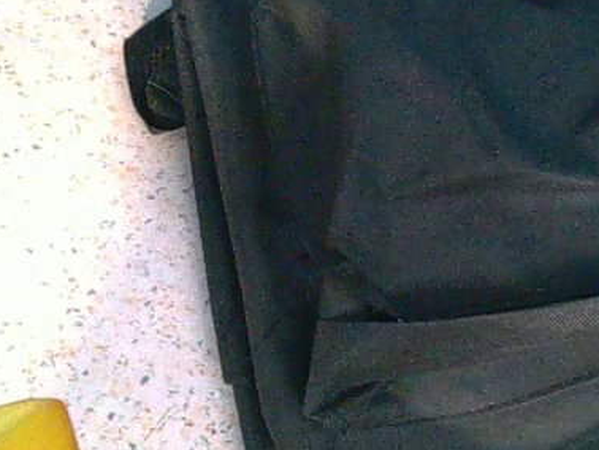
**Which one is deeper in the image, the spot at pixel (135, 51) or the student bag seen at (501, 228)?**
Looks like the spot at pixel (135, 51).

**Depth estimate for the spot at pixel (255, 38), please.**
I'd say 25.3 centimetres.

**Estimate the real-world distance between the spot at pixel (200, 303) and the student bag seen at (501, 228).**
approx 13.9 centimetres

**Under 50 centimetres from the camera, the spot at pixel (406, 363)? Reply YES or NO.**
YES

